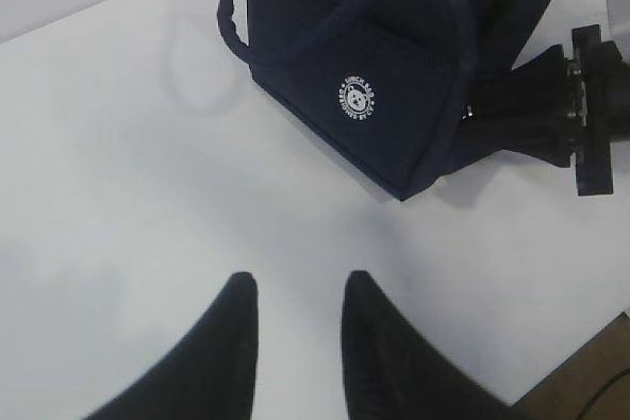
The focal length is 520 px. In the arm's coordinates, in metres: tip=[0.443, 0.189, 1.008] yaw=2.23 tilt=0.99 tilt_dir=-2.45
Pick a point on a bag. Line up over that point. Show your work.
Bag: at (377, 49)
Where the gripper would land: below the image
Offset right in the image ≈ 0.045 m
Offset up in the image ≈ 0.217 m
Image right, in the arm's axes = (cos(yaw), sin(yaw)) = (cos(2.23), sin(2.23)) = (-0.612, 0.790)
Image up, in the arm's axes = (-sin(yaw), cos(yaw)) = (-0.790, -0.612)
Move = offset right * image right + offset up * image up = 0.045 * (-0.612, 0.790) + 0.217 * (-0.790, -0.612) = (-0.199, -0.097) m
Goal = tip + move = (0.443, 0.189) + (-0.199, -0.097) = (0.244, 0.092) m
Distance to move = sqrt((-0.199)^2 + (-0.097)^2) = 0.221 m
Lined up before the move (within 0.02 m)? 0.221 >= 0.02, so no
